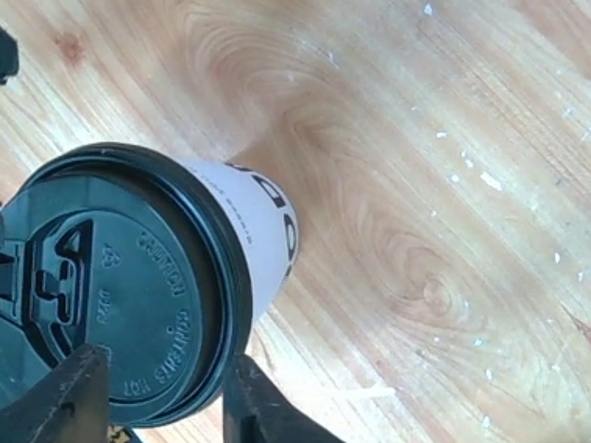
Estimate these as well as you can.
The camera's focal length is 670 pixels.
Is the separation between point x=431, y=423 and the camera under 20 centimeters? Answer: No.
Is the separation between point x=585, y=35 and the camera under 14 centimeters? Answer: No.
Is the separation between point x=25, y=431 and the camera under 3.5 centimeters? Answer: No.
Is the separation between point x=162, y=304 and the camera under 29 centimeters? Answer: Yes.
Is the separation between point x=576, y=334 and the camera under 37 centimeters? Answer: Yes.
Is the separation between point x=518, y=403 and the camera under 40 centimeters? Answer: Yes.
